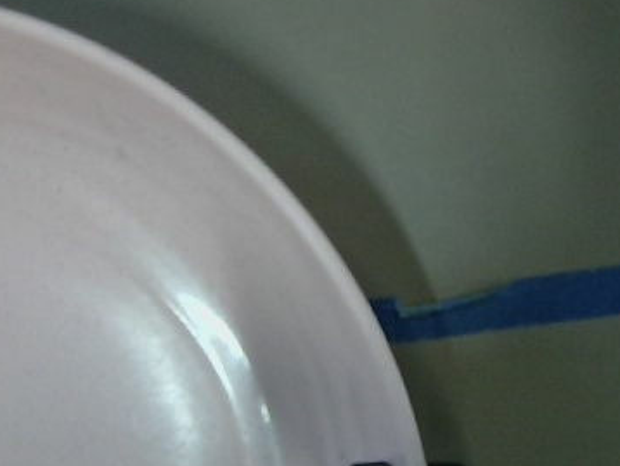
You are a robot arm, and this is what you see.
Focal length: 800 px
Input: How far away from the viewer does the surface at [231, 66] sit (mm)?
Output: 160mm.
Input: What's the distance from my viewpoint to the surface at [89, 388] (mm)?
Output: Somewhere near 168mm.
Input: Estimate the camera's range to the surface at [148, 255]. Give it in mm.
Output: Depth: 162mm.
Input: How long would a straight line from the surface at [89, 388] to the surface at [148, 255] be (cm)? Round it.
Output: 3cm
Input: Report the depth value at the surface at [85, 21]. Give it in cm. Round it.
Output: About 16cm.
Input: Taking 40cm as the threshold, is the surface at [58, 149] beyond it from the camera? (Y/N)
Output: N
